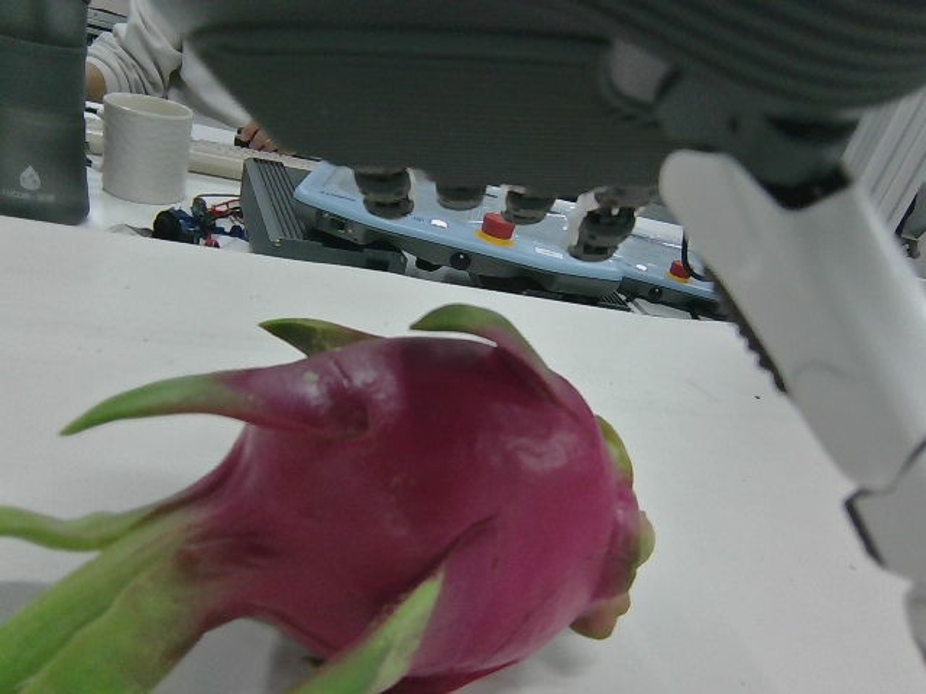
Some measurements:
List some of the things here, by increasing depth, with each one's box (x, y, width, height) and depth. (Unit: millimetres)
pink dragon fruit: [0, 305, 653, 389], 157 mm
dark gray bottle: [0, 0, 88, 224], 528 mm
blue control panel: [294, 162, 422, 142], 562 mm
white ribbed cup: [103, 93, 91, 111], 671 mm
white keyboard: [85, 117, 230, 64], 834 mm

